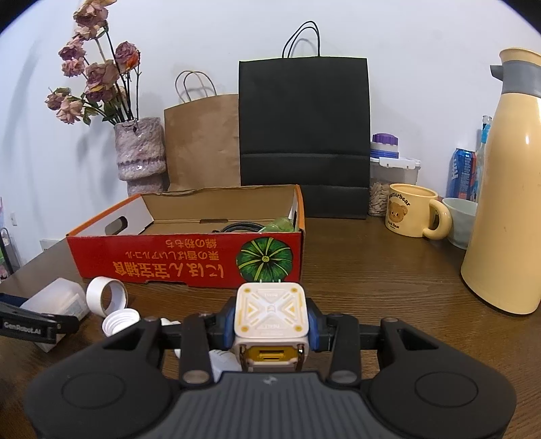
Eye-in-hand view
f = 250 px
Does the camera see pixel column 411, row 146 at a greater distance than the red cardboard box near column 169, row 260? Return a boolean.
true
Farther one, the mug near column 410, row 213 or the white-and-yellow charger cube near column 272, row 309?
the mug
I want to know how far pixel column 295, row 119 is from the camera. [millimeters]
about 432 mm
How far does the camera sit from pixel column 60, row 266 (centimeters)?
about 33.7 cm
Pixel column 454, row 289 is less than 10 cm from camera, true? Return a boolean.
false
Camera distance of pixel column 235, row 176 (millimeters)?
about 537 mm
